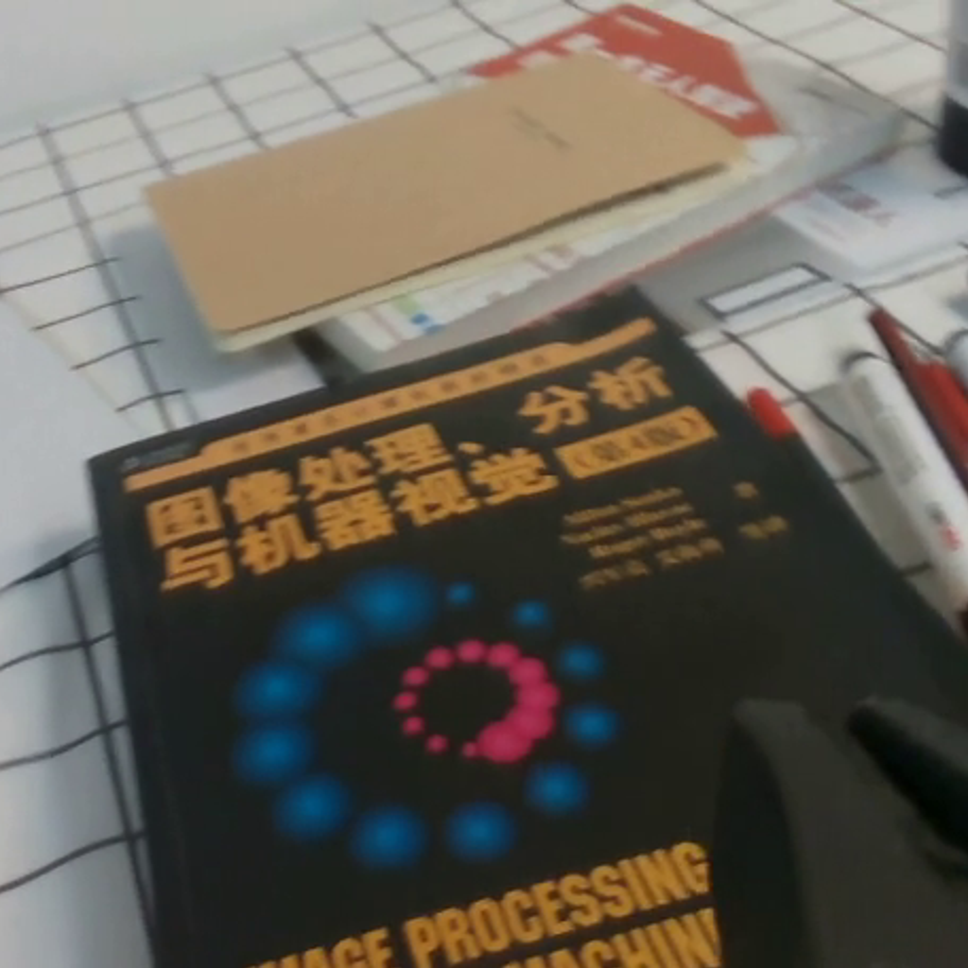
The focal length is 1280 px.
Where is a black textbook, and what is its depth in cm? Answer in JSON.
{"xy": [451, 610], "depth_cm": 31.9}
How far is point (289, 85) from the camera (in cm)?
66.5
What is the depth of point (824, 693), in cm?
28.2
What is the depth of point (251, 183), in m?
0.529
